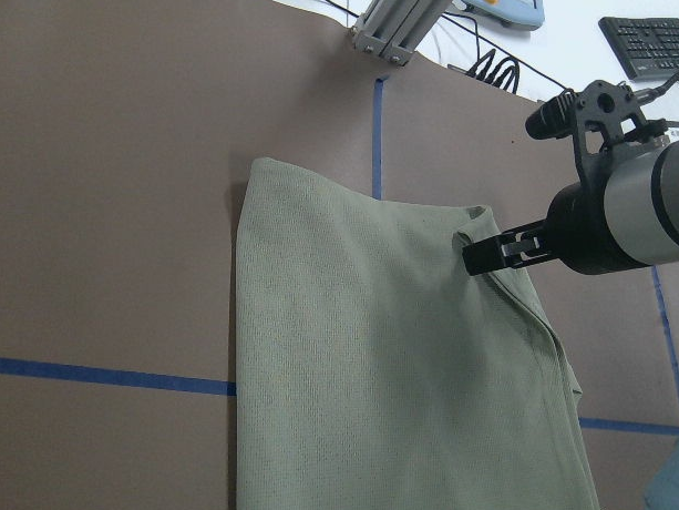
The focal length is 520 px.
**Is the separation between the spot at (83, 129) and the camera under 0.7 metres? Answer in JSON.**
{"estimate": true}

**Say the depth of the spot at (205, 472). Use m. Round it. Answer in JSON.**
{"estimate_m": 0.35}

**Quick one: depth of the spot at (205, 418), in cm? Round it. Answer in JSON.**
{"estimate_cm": 37}

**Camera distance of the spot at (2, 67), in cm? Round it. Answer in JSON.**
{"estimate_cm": 40}

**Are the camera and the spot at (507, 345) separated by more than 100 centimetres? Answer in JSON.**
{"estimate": false}

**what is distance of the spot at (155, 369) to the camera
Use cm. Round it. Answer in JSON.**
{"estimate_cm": 36}

